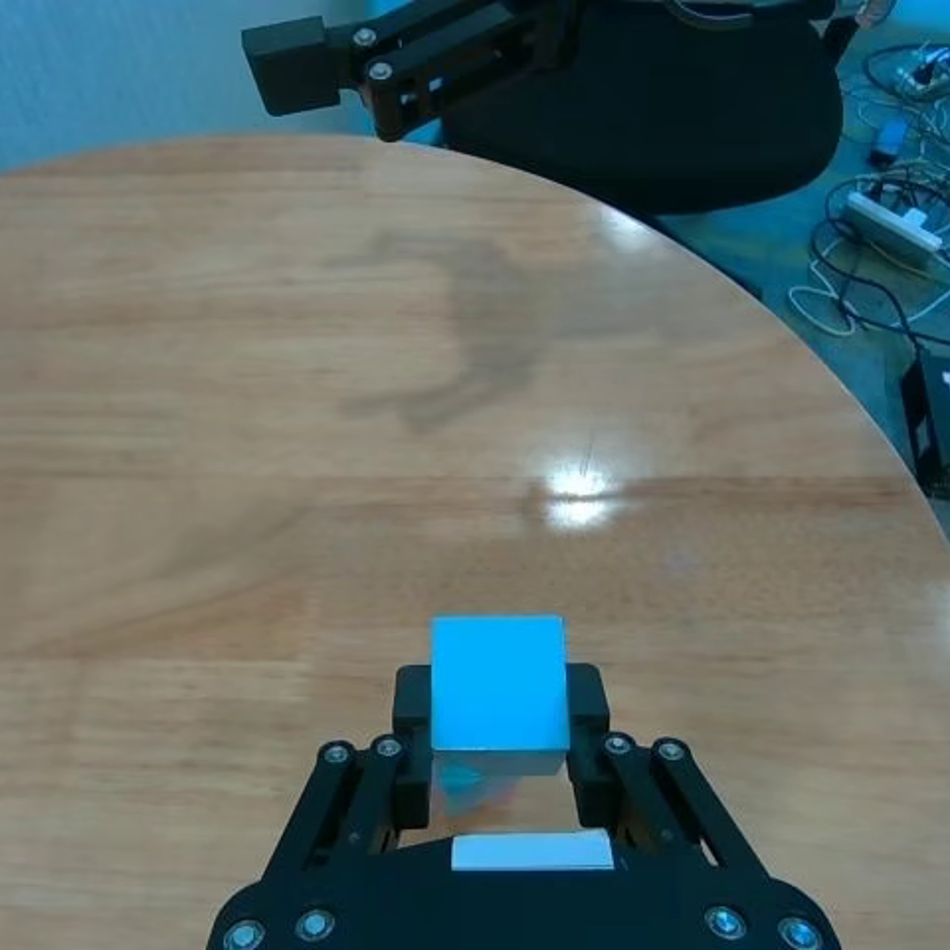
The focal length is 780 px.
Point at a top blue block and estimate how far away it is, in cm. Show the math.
Location: (501, 701)
Endpoints: (432, 683), (565, 683)
Span in the image = 565 − 432 = 133 px
Physical span ≈ 2.8 cm
Depth = focal length × physical span ÷ span in the image = 780 × 2.8 ÷ 133 = 16.4 cm
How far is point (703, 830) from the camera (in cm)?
12.5
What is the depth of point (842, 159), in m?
1.69
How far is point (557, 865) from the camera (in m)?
0.10
